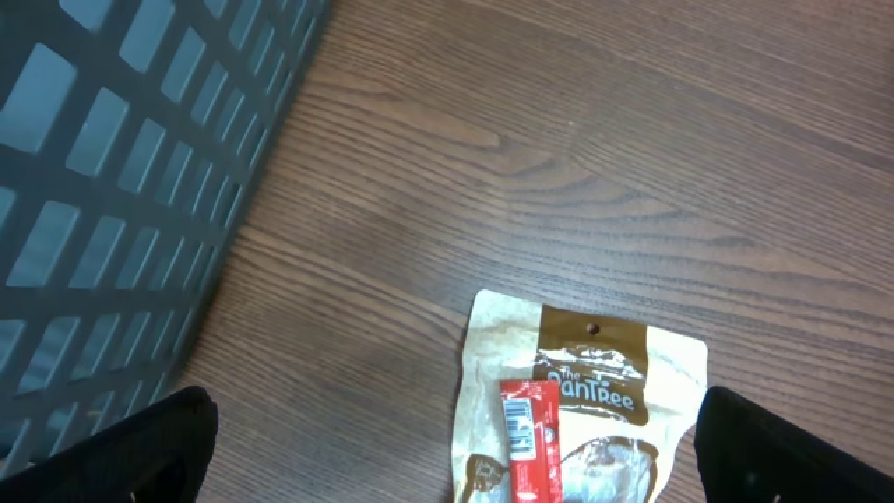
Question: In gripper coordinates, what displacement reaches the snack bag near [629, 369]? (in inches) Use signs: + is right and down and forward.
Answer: [+4.4, +4.5, +5.8]

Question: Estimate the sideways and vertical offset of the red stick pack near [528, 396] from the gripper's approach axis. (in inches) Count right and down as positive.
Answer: [+1.8, +4.6]

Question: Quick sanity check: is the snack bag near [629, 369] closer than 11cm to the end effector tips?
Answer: No

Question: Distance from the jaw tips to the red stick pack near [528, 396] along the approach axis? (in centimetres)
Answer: 12.7

